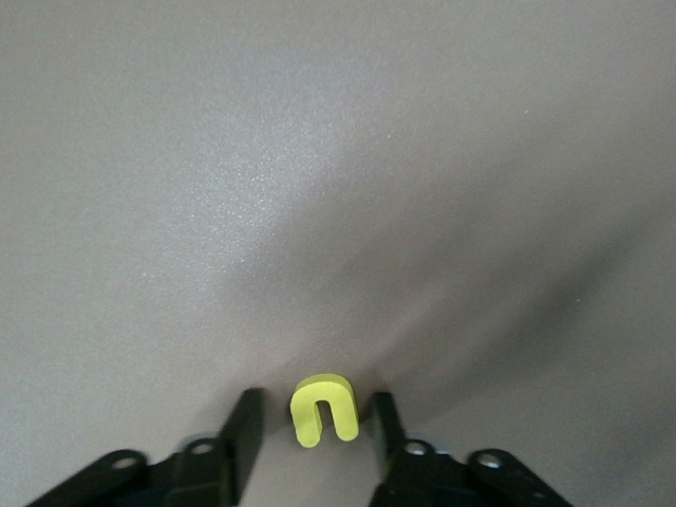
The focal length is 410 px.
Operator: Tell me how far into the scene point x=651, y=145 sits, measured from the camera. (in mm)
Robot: 141
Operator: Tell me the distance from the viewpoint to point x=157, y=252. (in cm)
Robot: 15.0
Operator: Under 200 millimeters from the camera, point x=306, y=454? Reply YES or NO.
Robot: YES
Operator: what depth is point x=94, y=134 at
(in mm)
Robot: 146
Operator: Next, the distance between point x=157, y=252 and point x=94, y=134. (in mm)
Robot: 48
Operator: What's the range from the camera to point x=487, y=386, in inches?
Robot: 6.0
